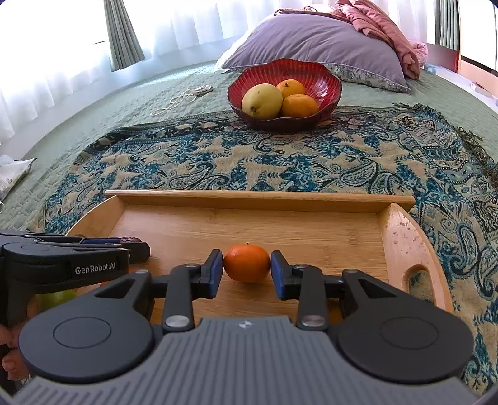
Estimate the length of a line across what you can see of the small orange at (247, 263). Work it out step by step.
Actual size ≈ 2.5 cm
Endpoints: (247, 243), (247, 283)
Size in pixels = 283 − 243 = 40 px
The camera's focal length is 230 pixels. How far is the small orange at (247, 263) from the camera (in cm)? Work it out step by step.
Distance = focal length × actual size / size in pixels = 230 × 2.5 / 40 = 14.4 cm
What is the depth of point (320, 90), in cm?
39.8
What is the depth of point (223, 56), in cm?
92.7
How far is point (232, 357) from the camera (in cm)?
4.4
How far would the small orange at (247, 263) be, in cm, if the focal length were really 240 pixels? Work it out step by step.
Distance = focal length × actual size / size in pixels = 240 × 2.5 / 40 = 15.0 cm
